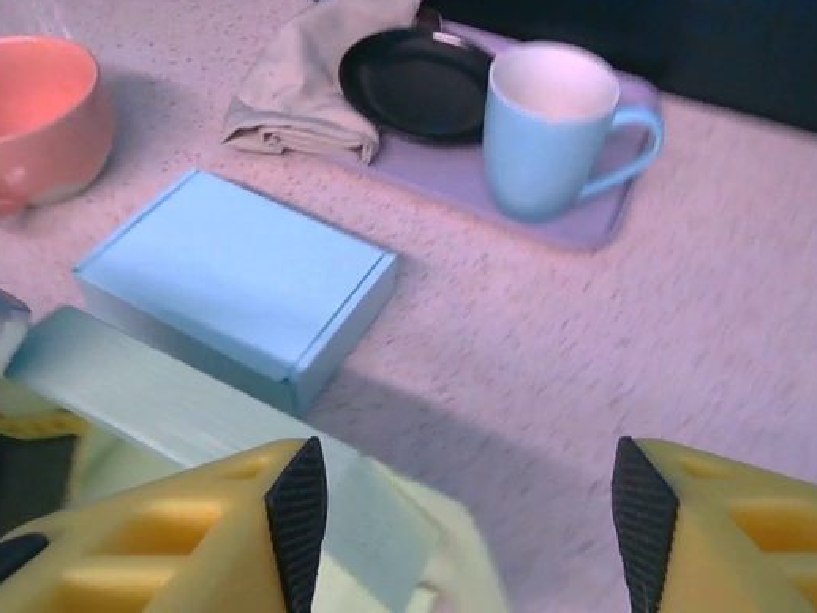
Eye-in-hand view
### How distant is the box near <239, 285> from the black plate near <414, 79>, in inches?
~10.0 in

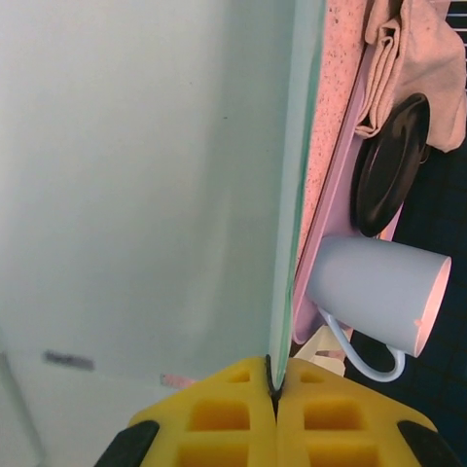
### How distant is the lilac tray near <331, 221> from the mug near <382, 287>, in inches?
~3.4 in

